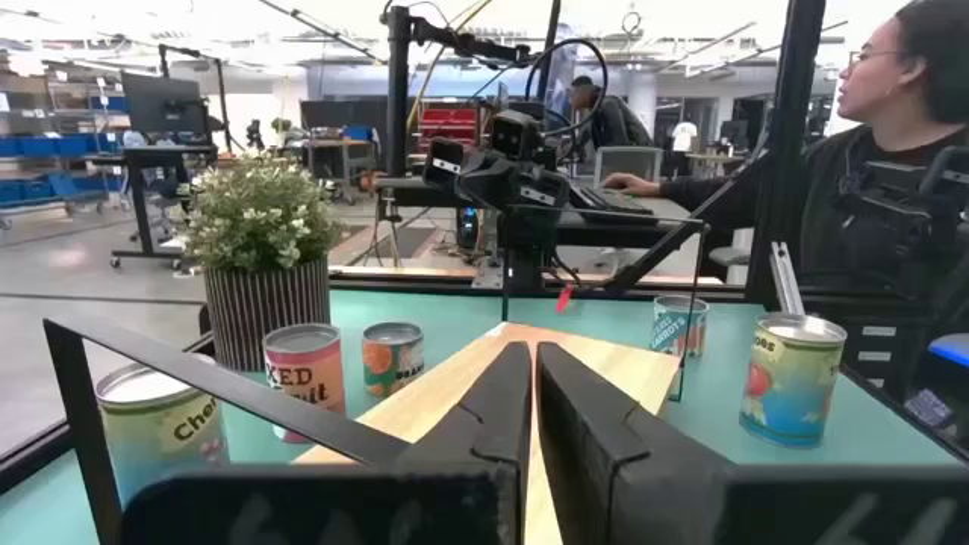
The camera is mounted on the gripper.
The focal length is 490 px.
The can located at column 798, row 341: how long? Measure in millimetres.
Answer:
about 112 mm
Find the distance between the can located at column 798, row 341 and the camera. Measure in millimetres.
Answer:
about 390 mm
